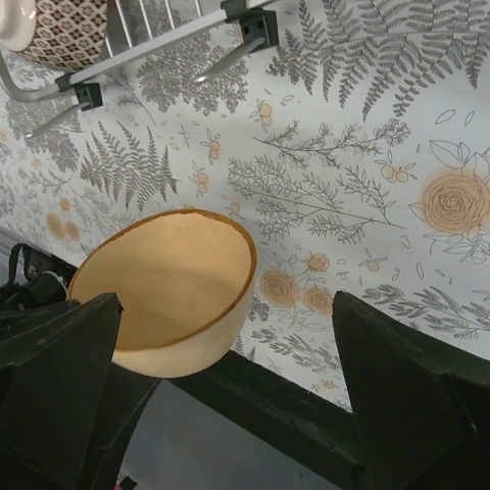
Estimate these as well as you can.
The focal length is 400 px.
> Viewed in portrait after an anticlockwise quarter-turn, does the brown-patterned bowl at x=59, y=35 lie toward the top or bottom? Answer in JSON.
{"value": "bottom"}
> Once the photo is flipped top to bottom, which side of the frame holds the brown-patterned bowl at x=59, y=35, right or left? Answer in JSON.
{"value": "left"}
